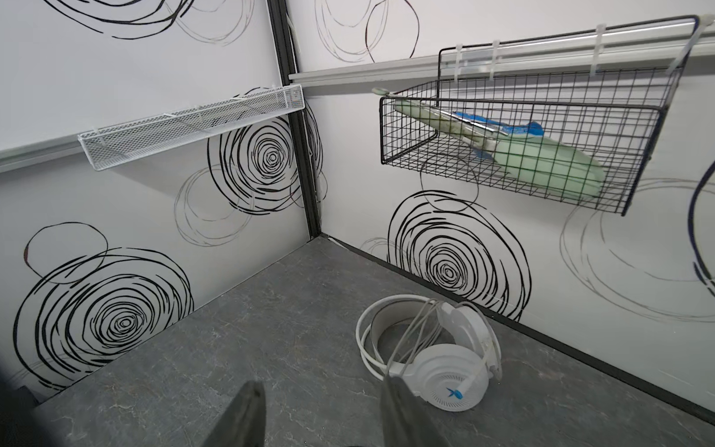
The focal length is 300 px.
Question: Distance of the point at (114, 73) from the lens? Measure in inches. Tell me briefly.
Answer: The point at (114, 73) sits 19.6 inches from the camera.

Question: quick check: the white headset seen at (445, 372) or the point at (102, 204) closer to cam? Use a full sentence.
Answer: For the white headset seen at (445, 372) versus the point at (102, 204), closer to the camera is the white headset seen at (445, 372).

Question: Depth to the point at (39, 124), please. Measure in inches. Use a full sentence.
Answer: From where the picture was taken, the point at (39, 124) is about 17.2 inches away.

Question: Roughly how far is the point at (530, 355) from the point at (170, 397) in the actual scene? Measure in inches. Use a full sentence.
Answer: Between the point at (530, 355) and the point at (170, 397), the distance is 23.7 inches.

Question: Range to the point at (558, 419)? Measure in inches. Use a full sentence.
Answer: The range from the camera to the point at (558, 419) is 17.2 inches.

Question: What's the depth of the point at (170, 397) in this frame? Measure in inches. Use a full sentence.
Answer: Relative to the camera, the point at (170, 397) sits at a depth of 18.8 inches.

